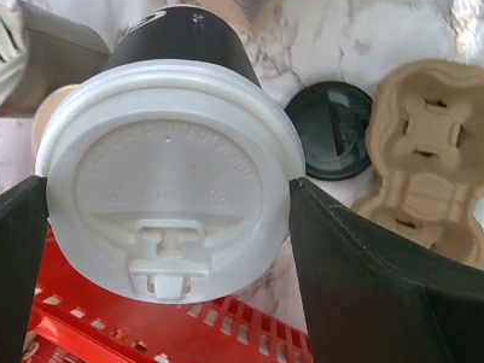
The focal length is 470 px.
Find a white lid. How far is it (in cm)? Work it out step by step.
Pixel: (168, 159)
Edge pixels: (48, 181), (287, 181)
Span in pixels = 287 − 48 = 239 px
True span ≈ 7.2 cm
Depth = focal length × true span / span in pixels = 470 × 7.2 / 239 = 14.2 cm
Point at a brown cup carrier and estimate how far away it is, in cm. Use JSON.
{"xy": [447, 119], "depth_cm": 40.5}
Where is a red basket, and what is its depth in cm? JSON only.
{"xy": [219, 355], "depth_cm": 32.3}
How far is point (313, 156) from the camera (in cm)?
44.4
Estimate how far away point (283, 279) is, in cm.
46.4
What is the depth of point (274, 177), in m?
0.140
